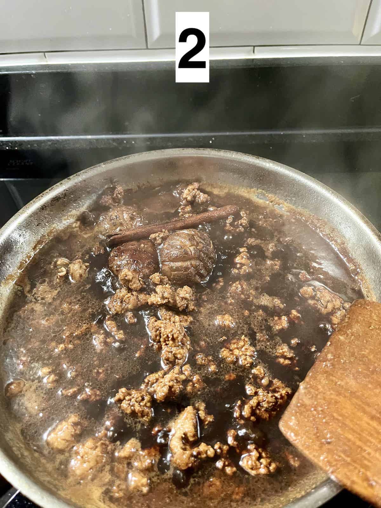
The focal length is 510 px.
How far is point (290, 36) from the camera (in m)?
0.344
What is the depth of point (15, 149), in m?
0.388
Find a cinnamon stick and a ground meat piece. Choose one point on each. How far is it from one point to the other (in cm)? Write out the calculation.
Cinnamon stick: at (171, 225), depth ≈ 32.2 cm
Ground meat piece: at (186, 440), depth ≈ 23.5 cm
Gap across the image ≈ 10.4 cm
Depth gap = 32.2 − 23.5 = 8.7 cm
Distance = √(gap across the image² + depth gap²) = √(10.4² + 8.7²) = 13.6 cm
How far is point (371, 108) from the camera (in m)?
0.374
